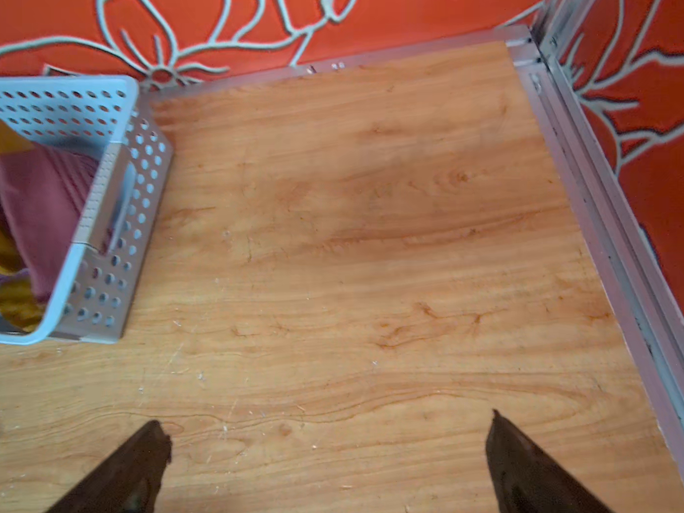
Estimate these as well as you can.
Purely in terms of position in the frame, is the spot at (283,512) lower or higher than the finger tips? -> lower
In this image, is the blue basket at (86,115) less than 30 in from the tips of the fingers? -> yes
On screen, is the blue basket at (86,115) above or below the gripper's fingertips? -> above
